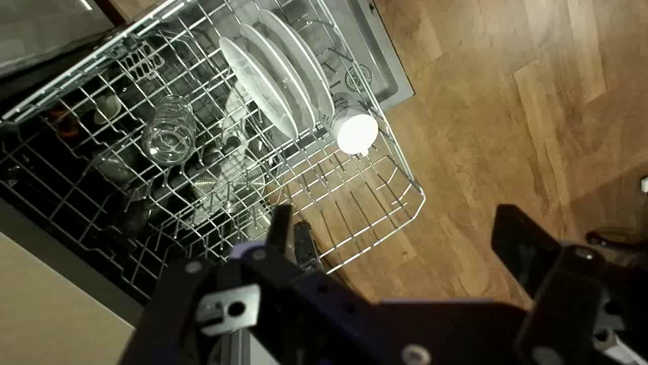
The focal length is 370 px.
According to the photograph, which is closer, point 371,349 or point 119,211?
point 371,349

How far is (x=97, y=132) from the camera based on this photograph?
0.677 meters

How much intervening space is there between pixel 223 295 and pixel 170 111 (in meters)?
0.561

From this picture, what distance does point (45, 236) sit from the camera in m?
0.453

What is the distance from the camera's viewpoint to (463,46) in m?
1.352

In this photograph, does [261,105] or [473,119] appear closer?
[261,105]

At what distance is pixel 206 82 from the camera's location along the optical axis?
0.695 m

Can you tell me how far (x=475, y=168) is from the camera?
156.9 centimetres

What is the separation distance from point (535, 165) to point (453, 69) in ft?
2.008

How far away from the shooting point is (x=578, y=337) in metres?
0.074

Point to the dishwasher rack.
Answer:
(349, 203)

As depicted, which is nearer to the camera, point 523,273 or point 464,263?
point 523,273

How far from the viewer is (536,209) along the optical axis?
5.689 feet

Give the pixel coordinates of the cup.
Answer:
[356,133]

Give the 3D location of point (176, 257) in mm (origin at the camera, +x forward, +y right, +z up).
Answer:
(832, -335, -167)

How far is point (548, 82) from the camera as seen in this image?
57.89 inches

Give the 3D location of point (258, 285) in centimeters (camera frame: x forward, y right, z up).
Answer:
(10.6, -1.9, -2.9)

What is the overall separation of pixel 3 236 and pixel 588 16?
176.3cm

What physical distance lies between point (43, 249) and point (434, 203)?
55.73 inches
